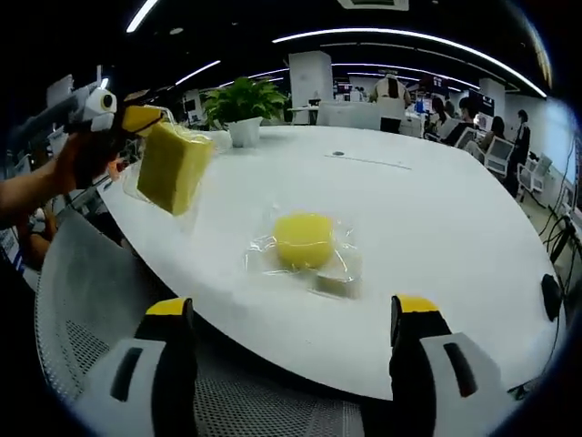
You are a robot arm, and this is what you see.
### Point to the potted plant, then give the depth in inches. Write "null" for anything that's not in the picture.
(238, 100), 25 in

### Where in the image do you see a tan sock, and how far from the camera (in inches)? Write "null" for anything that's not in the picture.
null

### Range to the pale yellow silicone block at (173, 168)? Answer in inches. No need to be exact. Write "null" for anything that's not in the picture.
approx. 6 in

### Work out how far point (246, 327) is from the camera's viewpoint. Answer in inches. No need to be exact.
approx. 7 in

